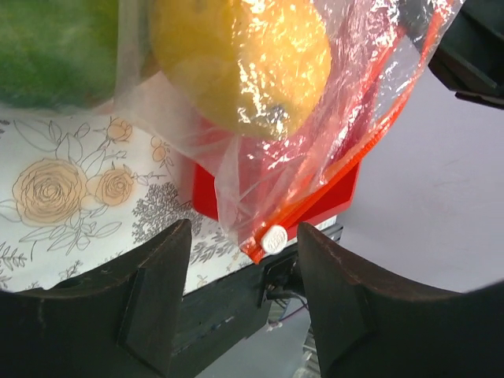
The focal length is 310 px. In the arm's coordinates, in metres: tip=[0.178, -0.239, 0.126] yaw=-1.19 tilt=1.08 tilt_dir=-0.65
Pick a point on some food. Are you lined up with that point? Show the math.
Food: pixel (249, 61)
Where the gripper would land if lowered vertically: (242, 229)
Error right in the picture: about -0.028 m (measured in the arm's xy plane; from this camera angle, the point appears right of the landing spot)
Error up in the picture: about 0.076 m
Picture right, in the arm's axes = (cos(yaw), sin(yaw)) = (cos(-1.19), sin(-1.19)) = (0.372, -0.928)
Picture up, in the arm's axes = (-sin(yaw), cos(yaw)) = (0.928, 0.372)
Move = error right * picture right + error up * picture up = -0.028 * (0.372, -0.928) + 0.076 * (0.928, 0.372) = (0.060, 0.054) m
Goal = tip + move = (0.178, -0.239) + (0.060, 0.054) = (0.238, -0.185) m
Distance to move = sqrt(0.060^2 + 0.054^2) = 0.081 m
Lined up (within 0.02 m)? 0.081 >= 0.02, so no
